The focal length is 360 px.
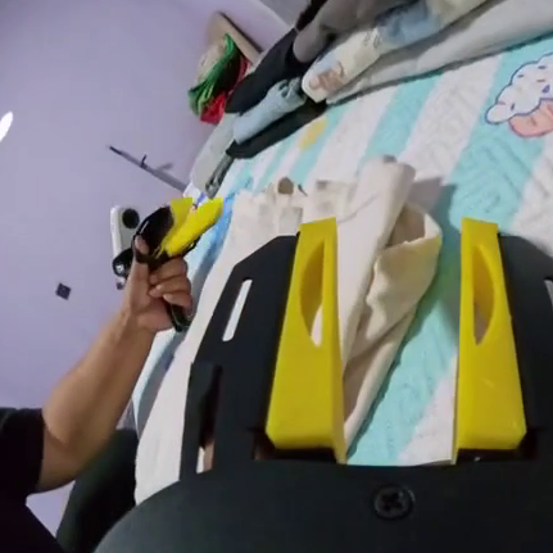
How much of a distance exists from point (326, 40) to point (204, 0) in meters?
2.13

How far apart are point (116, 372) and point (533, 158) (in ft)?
1.58

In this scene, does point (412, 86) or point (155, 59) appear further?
point (155, 59)

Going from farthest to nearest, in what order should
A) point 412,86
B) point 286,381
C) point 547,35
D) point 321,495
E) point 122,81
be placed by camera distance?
point 122,81
point 412,86
point 547,35
point 286,381
point 321,495

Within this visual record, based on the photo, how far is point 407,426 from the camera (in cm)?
14.7

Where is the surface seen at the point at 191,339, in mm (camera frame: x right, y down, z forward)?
(-105, 76, 448)

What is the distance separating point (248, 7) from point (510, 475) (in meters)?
2.20

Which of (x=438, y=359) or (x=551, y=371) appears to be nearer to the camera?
(x=551, y=371)

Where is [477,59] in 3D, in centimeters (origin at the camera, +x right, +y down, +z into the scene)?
(13.6, -15.7, 19.8)

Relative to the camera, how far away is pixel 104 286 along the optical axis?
8.181 ft

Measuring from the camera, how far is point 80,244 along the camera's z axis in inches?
93.52

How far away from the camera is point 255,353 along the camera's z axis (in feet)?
0.27

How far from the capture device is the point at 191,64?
2192 mm

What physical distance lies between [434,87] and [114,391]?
48.5cm

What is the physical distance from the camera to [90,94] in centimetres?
211.0

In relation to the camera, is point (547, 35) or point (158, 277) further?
point (158, 277)

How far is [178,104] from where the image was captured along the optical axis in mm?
2258

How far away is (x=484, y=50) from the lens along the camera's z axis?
0.611 feet

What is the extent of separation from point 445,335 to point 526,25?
192mm

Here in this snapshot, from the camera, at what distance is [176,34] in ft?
6.92

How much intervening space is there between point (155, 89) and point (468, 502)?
103.38 inches

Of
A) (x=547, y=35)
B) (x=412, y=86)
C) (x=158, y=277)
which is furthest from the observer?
(x=158, y=277)

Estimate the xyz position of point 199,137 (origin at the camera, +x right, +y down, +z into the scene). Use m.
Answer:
(-0.557, -0.895, 2.352)
